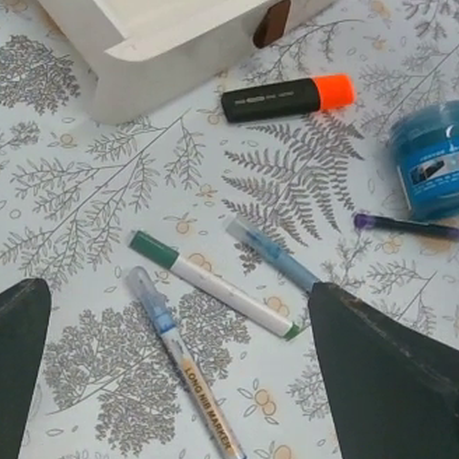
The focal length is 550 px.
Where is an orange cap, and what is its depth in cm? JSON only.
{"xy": [336, 88], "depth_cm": 41.9}
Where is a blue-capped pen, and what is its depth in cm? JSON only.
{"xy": [140, 283], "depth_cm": 33.6}
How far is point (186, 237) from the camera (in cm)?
36.6
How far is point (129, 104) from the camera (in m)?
0.360
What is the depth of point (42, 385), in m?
0.313
